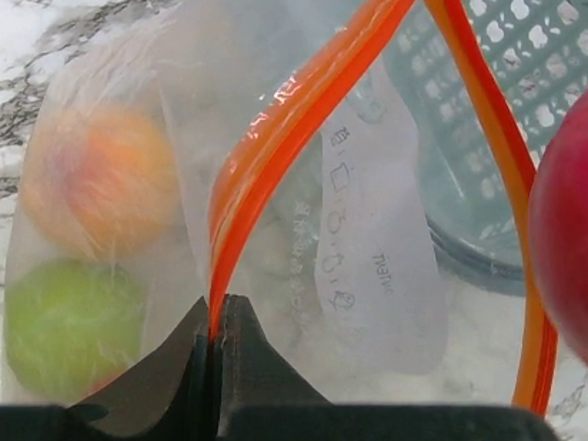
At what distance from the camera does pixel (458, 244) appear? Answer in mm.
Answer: 225 mm
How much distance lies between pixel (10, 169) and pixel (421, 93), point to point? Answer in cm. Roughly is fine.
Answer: 31 cm
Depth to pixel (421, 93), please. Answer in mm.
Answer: 452 mm
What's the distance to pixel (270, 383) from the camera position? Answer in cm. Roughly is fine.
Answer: 9 cm
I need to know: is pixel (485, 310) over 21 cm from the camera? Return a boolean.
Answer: true
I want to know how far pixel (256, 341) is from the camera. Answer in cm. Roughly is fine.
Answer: 11 cm
